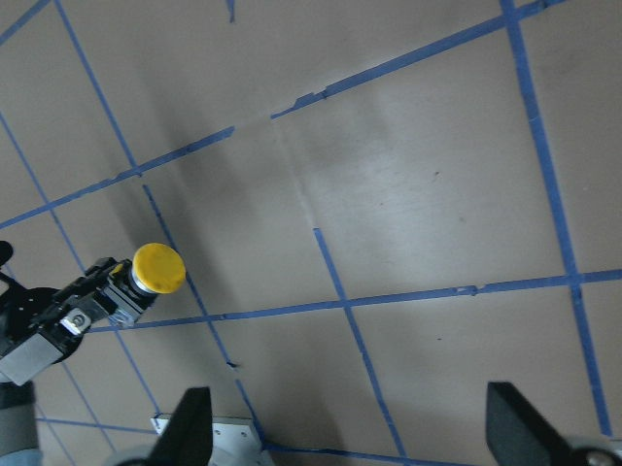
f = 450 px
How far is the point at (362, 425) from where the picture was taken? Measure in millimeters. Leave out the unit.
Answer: 626
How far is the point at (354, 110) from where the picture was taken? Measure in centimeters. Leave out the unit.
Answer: 45.2
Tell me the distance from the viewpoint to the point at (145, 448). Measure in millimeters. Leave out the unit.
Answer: 946
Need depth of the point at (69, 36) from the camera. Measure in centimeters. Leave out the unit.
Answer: 58.3
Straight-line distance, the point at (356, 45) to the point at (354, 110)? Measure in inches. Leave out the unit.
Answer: 2.4
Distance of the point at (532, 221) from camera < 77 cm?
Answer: yep
